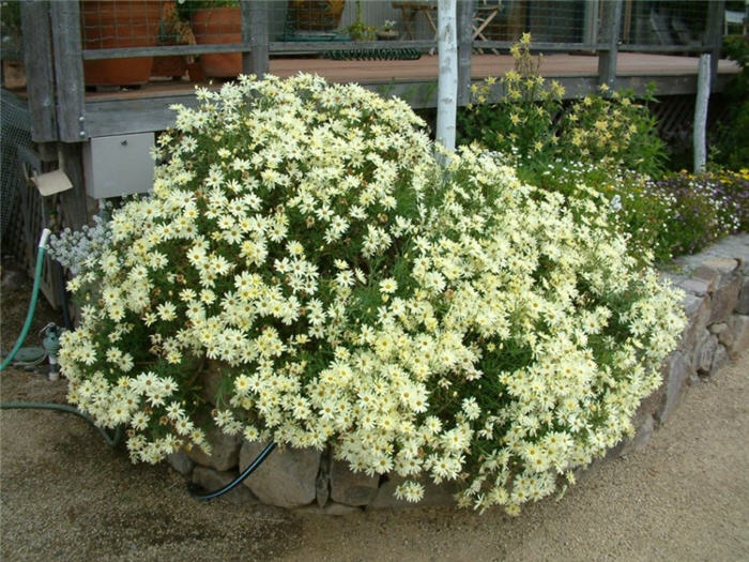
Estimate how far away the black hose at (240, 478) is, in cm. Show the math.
Opposite edges: (188, 489), (277, 446)
Real span ≈ 40.8 cm
Span in the image = √((277 - 188)² + (489 - 446)²) = 99 px
Focal length ≈ 860 px
Depth = focal length · real span / span in the image = 860 · 40.8 / 99 = 354.4 cm
